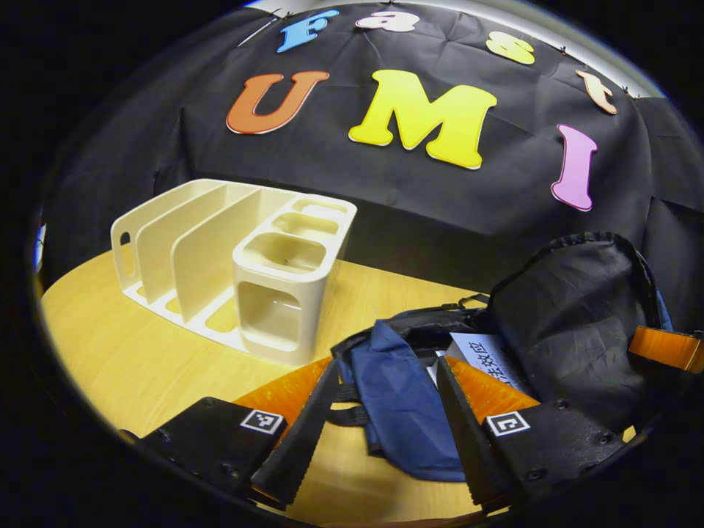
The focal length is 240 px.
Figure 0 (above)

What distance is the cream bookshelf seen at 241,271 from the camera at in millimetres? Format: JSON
{"answer_mm": 210}
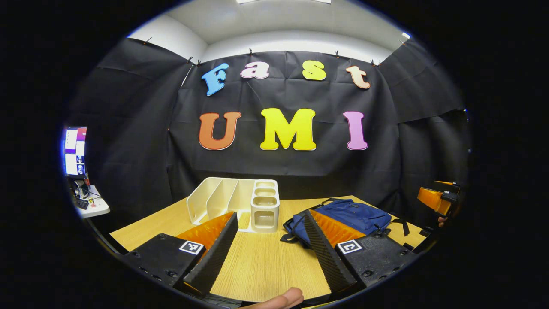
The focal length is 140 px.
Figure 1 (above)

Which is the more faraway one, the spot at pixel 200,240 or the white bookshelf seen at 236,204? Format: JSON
{"answer": "white bookshelf seen at 236,204"}
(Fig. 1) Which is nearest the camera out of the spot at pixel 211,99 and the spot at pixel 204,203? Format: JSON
{"answer": "spot at pixel 204,203"}
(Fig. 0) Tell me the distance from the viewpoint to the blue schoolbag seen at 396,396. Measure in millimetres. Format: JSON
{"answer_mm": 208}
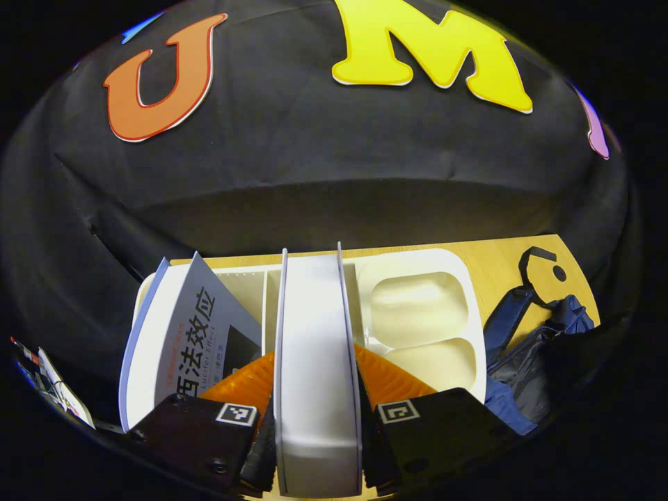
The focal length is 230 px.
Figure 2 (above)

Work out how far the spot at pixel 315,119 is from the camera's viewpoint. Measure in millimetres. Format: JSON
{"answer_mm": 252}
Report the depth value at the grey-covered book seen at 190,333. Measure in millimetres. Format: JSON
{"answer_mm": 104}
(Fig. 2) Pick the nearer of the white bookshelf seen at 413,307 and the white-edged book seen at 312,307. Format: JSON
{"answer": "white-edged book"}
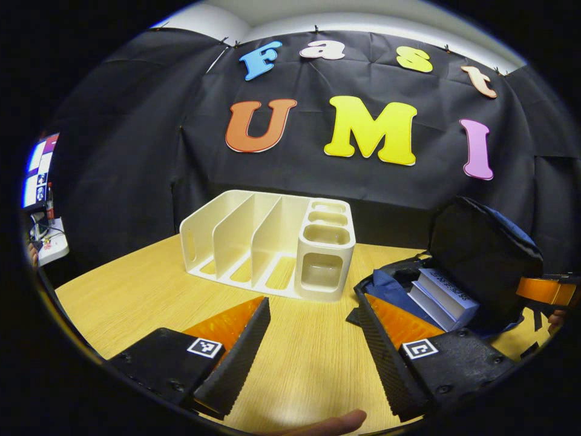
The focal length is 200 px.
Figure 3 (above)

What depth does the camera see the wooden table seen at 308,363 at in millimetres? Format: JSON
{"answer_mm": 178}
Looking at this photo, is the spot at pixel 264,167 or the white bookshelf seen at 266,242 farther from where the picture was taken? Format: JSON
{"answer": "spot at pixel 264,167"}
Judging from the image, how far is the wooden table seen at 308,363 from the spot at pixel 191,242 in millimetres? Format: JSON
{"answer_mm": 355}
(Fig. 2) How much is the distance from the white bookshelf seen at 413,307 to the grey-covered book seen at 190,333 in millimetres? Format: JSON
{"answer_mm": 166}
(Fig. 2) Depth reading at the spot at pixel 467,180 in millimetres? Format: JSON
{"answer_mm": 306}
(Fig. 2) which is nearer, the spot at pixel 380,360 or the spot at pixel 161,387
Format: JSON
{"answer": "spot at pixel 161,387"}
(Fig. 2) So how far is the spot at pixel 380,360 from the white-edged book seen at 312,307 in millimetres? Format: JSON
{"answer_mm": 56}
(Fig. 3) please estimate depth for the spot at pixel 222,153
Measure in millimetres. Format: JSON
{"answer_mm": 739}
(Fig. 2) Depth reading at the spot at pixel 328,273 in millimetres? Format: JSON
{"answer_mm": 157}
